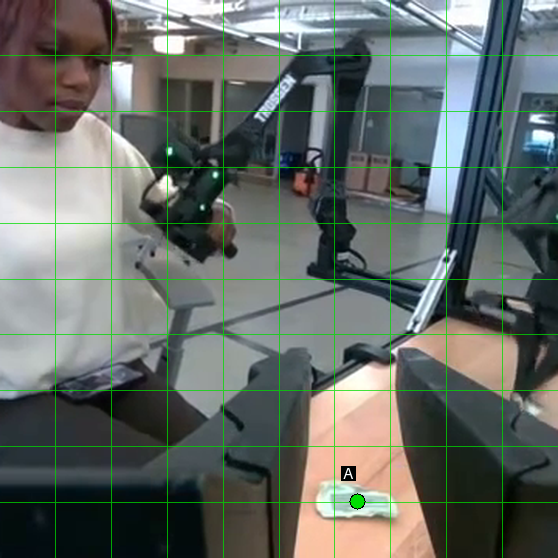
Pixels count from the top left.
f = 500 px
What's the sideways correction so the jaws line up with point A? Estimate: 0.029 m right.
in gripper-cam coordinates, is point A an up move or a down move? Direction: down.
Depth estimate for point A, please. That's 0.365 m.
